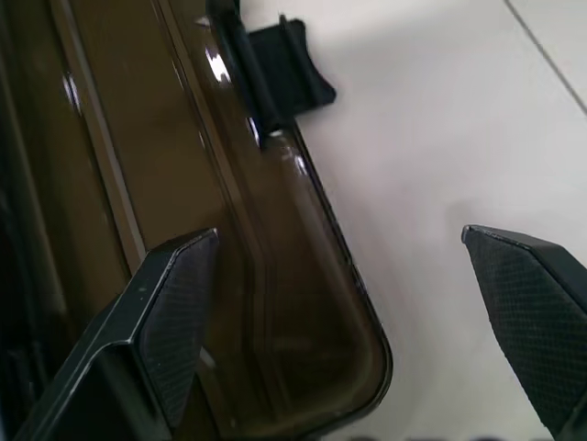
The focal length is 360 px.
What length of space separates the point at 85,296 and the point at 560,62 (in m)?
0.20

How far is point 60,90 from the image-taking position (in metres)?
0.12

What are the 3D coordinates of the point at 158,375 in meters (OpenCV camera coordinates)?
(-0.023, 0.027, 0.063)

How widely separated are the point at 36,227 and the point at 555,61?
0.677 ft

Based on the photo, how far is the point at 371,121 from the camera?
0.436 ft

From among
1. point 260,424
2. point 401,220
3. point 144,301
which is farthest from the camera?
point 401,220

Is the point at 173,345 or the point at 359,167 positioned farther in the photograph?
the point at 359,167

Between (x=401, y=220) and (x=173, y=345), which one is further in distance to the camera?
(x=401, y=220)

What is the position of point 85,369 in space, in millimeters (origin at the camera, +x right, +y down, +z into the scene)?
(-31, 23, 54)

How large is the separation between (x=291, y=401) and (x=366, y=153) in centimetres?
8.4

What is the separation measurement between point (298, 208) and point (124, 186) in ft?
0.18

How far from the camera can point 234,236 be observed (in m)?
0.11

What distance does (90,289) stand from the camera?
10.2 cm

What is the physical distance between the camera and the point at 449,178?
131mm

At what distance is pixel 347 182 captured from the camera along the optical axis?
0.406 feet

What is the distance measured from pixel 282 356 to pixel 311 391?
12mm

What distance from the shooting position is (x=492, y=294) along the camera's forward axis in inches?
3.46

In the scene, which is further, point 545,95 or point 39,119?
point 545,95

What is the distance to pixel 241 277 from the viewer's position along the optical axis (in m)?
0.11

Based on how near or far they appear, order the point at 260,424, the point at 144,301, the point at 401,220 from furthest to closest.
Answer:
the point at 401,220, the point at 260,424, the point at 144,301

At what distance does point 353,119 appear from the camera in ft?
0.43

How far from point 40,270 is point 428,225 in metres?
0.12

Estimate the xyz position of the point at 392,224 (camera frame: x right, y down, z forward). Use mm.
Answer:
(35, 1, 123)
